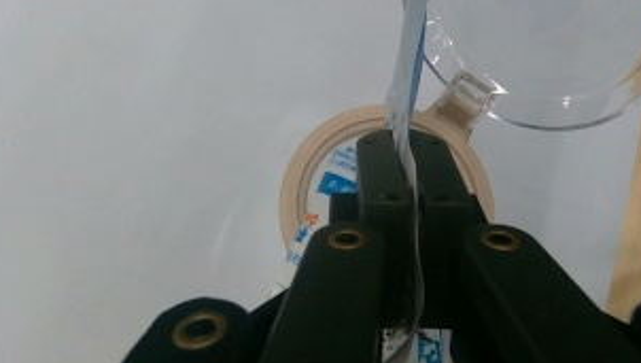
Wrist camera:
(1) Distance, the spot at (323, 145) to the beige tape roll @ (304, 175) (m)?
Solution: Around 0.014 meters
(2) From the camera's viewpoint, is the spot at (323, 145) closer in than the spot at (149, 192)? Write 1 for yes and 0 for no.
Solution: 1
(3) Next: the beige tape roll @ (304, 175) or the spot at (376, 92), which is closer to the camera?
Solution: The beige tape roll @ (304, 175)
